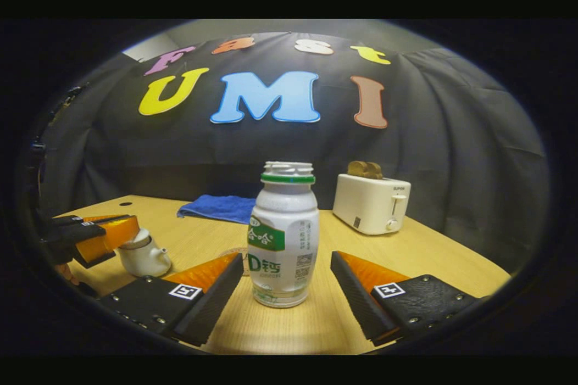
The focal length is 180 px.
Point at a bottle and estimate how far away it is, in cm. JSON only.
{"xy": [283, 224], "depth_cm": 12.5}
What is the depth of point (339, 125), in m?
0.508
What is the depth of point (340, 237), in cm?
37.3
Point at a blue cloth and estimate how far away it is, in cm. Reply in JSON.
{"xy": [230, 208], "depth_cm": 49.3}
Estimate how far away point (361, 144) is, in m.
0.522
